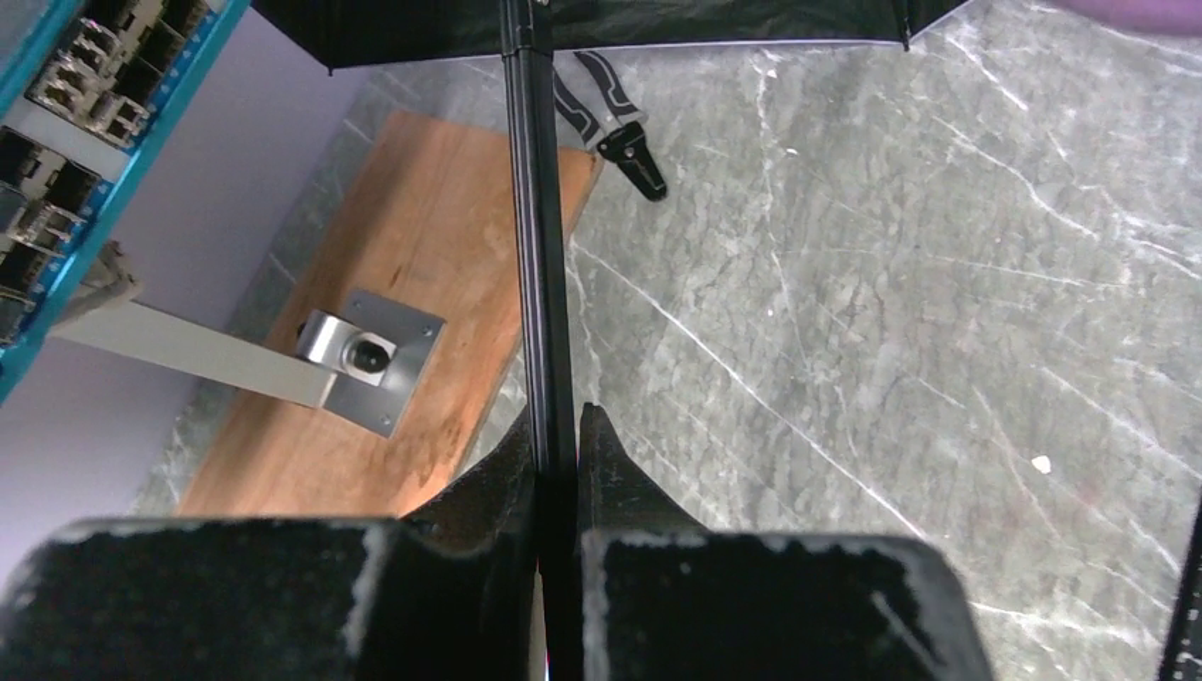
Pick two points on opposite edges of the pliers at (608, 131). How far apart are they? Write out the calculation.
Real size: about 5.2 cm
Endpoints: (586, 146), (639, 111)
Size in the image = sqrt((639 - 586)^2 + (146 - 111)^2) = 64 px
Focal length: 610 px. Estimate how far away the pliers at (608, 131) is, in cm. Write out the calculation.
Depth = focal length * real size / size in the image = 610 * 5.2 / 64 = 49.6 cm
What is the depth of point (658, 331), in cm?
44.5
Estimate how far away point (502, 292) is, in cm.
47.9
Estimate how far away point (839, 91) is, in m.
0.462
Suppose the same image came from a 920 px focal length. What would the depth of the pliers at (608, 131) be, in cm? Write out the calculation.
Depth = focal length * real size / size in the image = 920 * 5.2 / 64 = 74.8 cm
